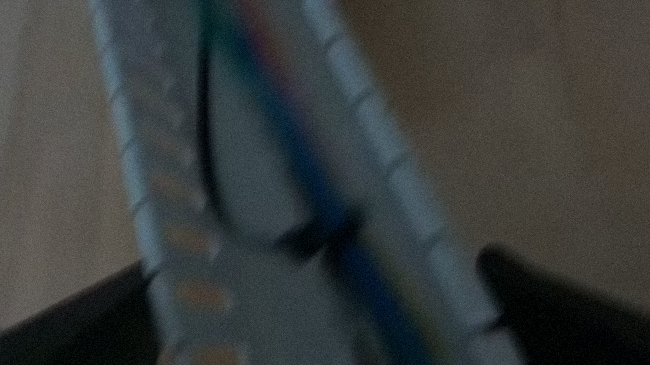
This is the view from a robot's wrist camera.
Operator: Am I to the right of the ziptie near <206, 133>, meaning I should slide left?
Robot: Yep
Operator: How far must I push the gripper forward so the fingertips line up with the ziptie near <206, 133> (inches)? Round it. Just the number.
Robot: 2
